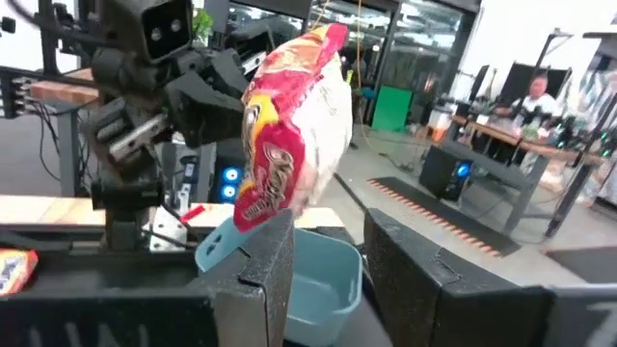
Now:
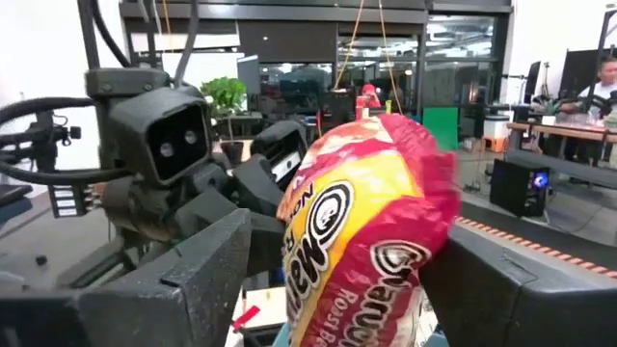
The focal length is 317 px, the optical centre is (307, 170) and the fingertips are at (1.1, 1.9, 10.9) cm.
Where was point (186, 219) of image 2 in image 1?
[172, 93]
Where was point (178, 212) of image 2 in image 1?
[166, 87]
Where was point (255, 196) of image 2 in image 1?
[226, 82]
